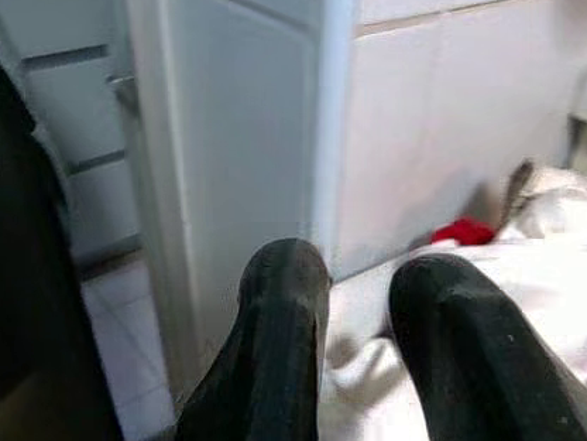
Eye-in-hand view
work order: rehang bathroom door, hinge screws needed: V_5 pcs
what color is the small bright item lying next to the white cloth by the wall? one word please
red
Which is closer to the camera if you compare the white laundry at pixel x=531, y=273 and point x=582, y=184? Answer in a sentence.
The nearer to the camera, of the white laundry at pixel x=531, y=273 and point x=582, y=184, is the white laundry at pixel x=531, y=273.
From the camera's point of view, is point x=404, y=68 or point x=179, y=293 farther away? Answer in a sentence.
Checking point x=179, y=293 against point x=404, y=68, the farther from the camera turns out to be point x=179, y=293.
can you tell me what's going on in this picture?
two dark gripper fingers reach over a pile of white cloth with a bit of red near it, beside a pale door and a white tiled wall.
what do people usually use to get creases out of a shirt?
an iron
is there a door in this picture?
yes, there's a pale door standing next to the tiled wall.
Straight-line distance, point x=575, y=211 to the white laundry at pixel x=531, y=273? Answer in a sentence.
The distance from point x=575, y=211 to the white laundry at pixel x=531, y=273 is 1.8 inches.
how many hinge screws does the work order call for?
V_5 pcs
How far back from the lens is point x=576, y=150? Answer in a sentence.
The distance from the camera to point x=576, y=150 is 15.2 inches.
